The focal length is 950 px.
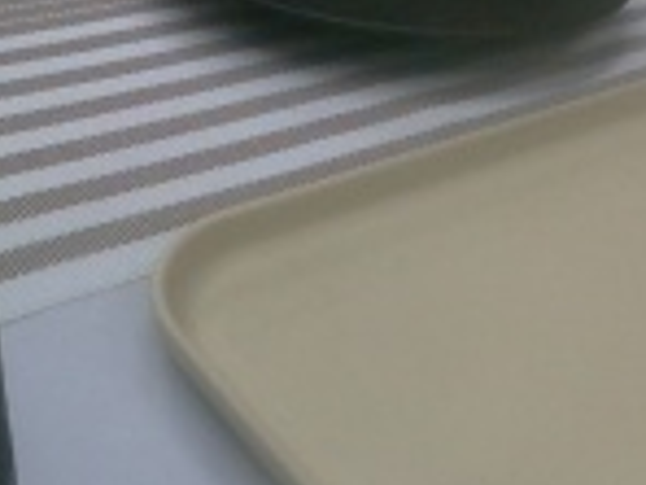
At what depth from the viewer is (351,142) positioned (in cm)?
30.5

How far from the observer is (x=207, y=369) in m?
0.199

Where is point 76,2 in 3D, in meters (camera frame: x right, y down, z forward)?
(-0.096, -0.094, 0.377)

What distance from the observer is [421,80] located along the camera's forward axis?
34.6 cm

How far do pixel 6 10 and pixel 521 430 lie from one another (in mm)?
264

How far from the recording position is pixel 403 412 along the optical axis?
0.675 feet

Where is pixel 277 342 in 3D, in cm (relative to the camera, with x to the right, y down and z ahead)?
(-1.0, 2.3, 22.1)

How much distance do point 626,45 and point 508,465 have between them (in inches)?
9.72

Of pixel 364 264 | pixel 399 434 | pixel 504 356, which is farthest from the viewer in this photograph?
pixel 364 264

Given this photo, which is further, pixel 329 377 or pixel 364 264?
pixel 364 264

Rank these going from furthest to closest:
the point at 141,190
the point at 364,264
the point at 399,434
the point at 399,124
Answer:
the point at 399,124 > the point at 141,190 > the point at 364,264 > the point at 399,434

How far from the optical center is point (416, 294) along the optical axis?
0.239m

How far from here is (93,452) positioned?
19.4 cm

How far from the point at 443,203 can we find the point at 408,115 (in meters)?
0.057

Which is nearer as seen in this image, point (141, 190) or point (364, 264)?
point (364, 264)

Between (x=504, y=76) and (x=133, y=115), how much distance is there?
0.139 m

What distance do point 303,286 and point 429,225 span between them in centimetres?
4.6

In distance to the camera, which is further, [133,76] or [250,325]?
[133,76]

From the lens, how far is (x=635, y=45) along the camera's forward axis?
0.389 metres

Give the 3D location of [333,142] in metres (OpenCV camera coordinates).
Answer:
(0.004, -0.032, 0.304)

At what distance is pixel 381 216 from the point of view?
10.50 inches

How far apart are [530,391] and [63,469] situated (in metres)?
0.103

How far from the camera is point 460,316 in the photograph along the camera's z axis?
0.769 feet
